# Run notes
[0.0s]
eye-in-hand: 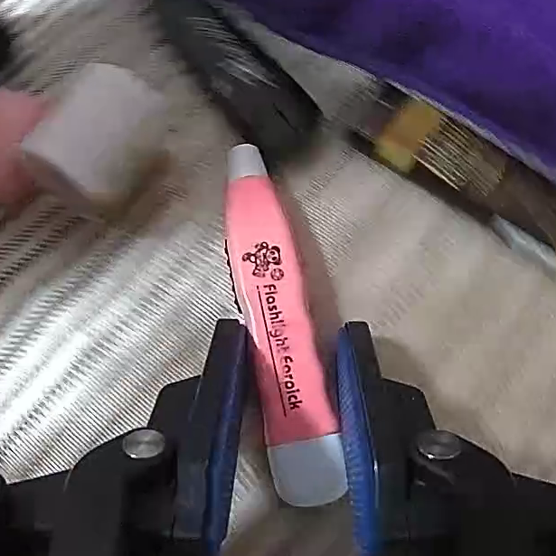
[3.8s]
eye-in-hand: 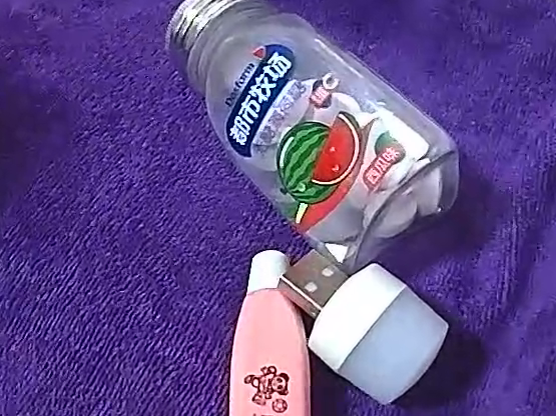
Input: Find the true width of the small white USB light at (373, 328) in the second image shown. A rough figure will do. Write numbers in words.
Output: Two centimetres
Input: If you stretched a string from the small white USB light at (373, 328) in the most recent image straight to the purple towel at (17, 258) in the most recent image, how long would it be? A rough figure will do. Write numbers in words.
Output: Nine centimetres
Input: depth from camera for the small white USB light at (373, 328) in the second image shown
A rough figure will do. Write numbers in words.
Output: Twelve centimetres
